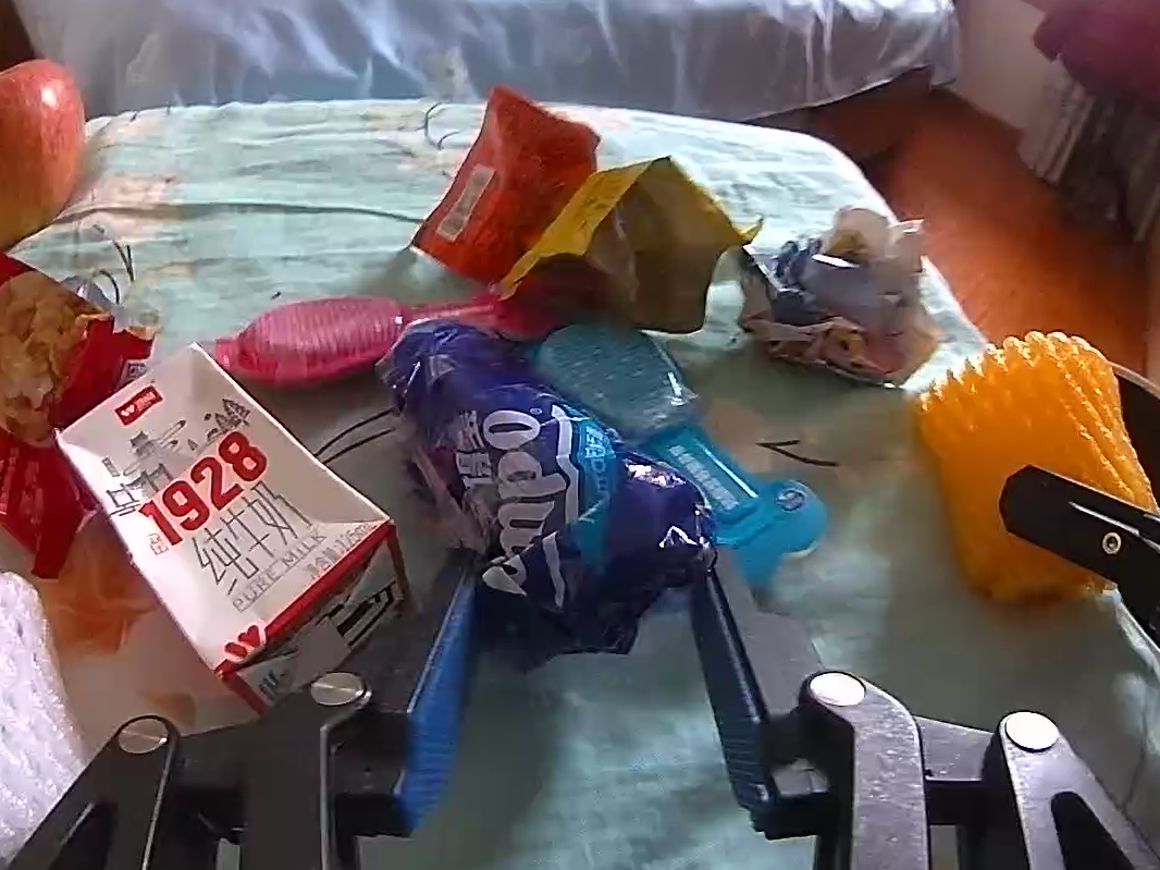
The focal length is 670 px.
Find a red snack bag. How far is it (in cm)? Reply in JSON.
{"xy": [528, 162], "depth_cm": 21.7}
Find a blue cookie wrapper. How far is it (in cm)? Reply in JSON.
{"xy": [589, 526], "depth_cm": 10.8}
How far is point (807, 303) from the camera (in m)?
0.20
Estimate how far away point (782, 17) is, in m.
0.76
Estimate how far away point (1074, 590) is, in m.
0.14
